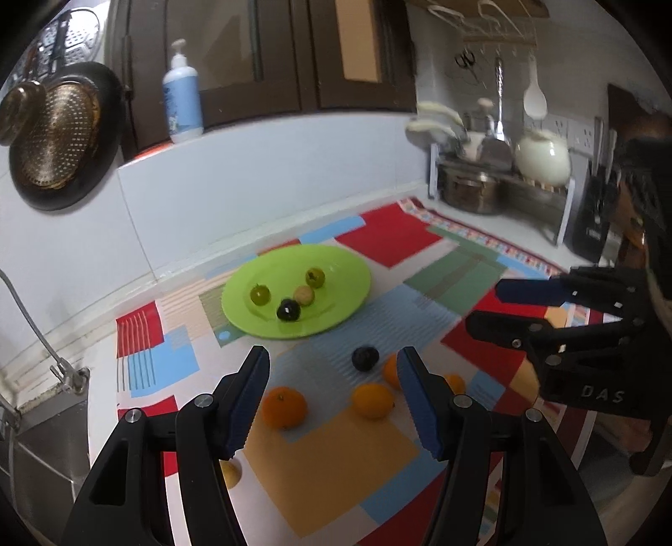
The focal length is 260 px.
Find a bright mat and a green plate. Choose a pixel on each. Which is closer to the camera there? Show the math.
Bright mat: pixel (336, 475), depth ≈ 17.0 cm
Green plate: pixel (345, 303), depth ≈ 33.1 cm
Comparison: 17.0 < 33.1
Answer: bright mat
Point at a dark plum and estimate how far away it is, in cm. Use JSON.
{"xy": [289, 310], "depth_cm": 30.8}
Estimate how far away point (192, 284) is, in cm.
39.2
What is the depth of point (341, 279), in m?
0.38
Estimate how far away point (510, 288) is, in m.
0.15
